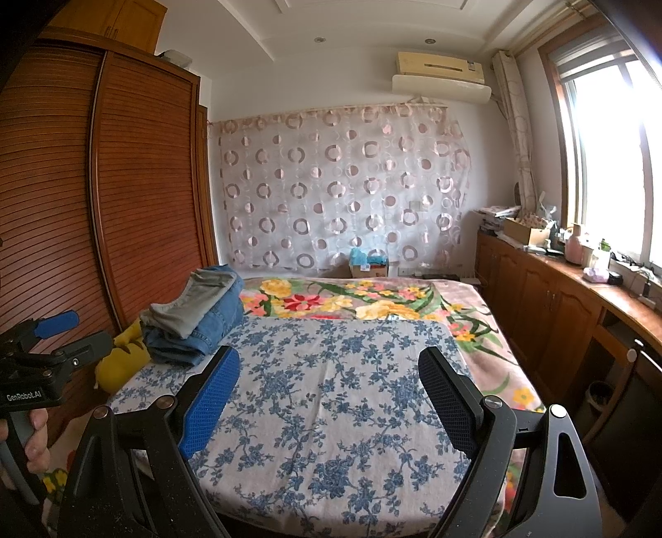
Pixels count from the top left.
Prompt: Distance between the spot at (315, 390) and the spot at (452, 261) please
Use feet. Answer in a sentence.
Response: Going straight from the spot at (315, 390) to the spot at (452, 261) covers 6.8 feet.

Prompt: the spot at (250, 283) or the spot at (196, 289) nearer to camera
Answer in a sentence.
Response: Between the spot at (250, 283) and the spot at (196, 289), the one that comes first in depth is the spot at (196, 289).

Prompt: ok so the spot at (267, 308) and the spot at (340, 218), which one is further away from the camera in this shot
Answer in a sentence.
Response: Between the spot at (267, 308) and the spot at (340, 218), the one lying at greater depth is the spot at (340, 218).

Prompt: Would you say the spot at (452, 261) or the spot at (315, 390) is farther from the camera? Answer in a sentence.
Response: As for the spot at (452, 261) and the spot at (315, 390), the farther away is the spot at (452, 261).

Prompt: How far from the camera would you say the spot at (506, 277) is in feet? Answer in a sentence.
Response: From where the picture was taken, the spot at (506, 277) is about 5.1 feet away.

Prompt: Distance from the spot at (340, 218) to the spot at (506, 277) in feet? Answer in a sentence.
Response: The vector from the spot at (506, 277) to the spot at (340, 218) has a length of 4.7 feet.

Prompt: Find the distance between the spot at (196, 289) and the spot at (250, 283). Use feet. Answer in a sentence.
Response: The 3D distance between the spot at (196, 289) and the spot at (250, 283) comes to 3.2 feet.

